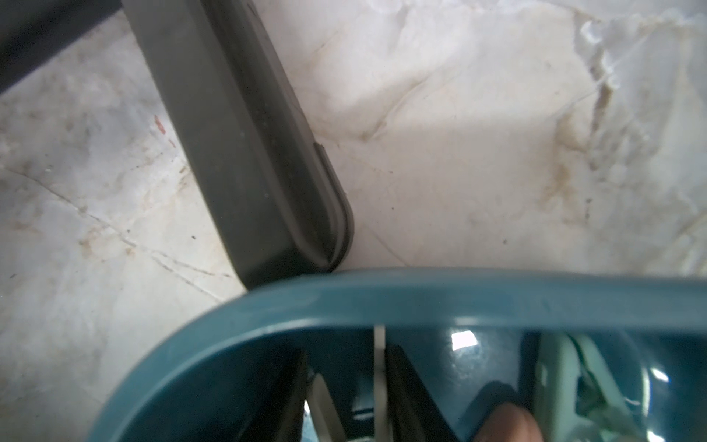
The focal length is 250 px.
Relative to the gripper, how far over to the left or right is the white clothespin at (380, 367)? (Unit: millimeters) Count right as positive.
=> +11
